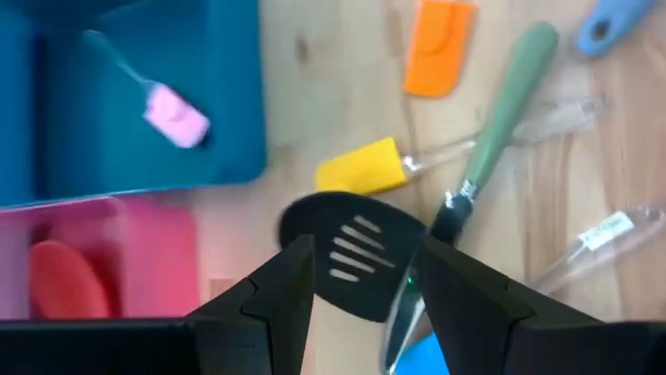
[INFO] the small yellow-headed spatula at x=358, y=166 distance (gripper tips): 11.8 centimetres
